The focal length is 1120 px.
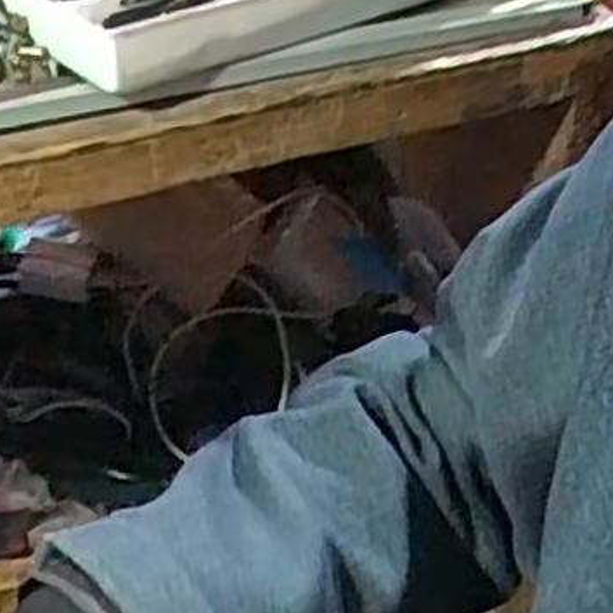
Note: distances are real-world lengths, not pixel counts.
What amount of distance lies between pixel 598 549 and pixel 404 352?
6.20 inches

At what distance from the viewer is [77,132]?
0.457 meters

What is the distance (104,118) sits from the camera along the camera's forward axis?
46.3 cm

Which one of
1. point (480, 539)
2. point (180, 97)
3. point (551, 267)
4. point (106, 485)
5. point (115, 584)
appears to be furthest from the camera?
point (106, 485)

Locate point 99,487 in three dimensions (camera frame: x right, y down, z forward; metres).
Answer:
(-0.145, 0.126, 0.779)

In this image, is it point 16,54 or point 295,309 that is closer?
point 16,54

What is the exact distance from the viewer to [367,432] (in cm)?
40.5

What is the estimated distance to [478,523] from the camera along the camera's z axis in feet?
1.390

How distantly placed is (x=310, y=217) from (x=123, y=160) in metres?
0.370

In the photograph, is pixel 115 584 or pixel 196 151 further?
pixel 196 151

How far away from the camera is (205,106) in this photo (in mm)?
476

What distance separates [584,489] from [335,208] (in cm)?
55.1

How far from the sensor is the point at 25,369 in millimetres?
774

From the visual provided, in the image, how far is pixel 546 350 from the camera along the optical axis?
356mm

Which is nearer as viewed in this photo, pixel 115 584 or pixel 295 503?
pixel 115 584

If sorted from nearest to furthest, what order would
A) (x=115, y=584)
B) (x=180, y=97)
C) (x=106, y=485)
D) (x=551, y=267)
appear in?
(x=115, y=584), (x=551, y=267), (x=180, y=97), (x=106, y=485)

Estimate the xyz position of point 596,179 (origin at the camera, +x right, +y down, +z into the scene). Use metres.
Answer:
(0.096, -0.042, 0.369)

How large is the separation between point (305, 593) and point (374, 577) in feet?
0.118

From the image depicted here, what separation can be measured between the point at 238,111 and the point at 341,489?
0.569 ft

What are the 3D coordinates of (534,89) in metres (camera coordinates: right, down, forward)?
(0.109, -0.104, 0.533)

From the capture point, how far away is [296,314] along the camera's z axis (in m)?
0.802

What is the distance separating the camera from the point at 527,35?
0.526m

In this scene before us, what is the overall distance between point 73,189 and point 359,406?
0.154 meters
